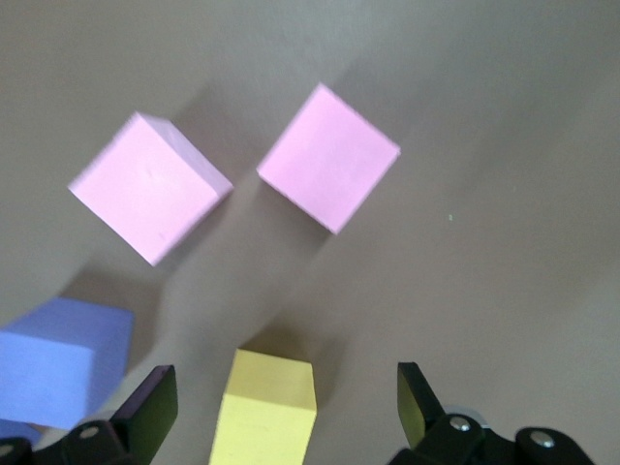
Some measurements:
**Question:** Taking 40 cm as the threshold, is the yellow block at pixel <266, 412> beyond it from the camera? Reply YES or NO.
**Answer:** NO.

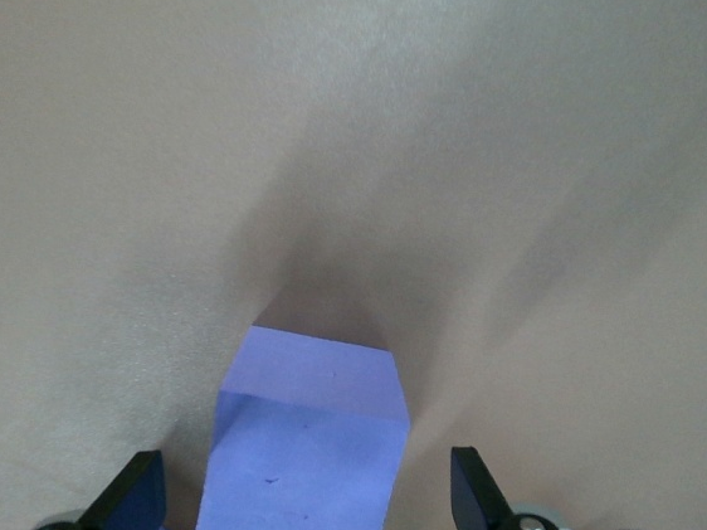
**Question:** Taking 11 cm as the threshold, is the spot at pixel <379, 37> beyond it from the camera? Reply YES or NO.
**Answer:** YES.

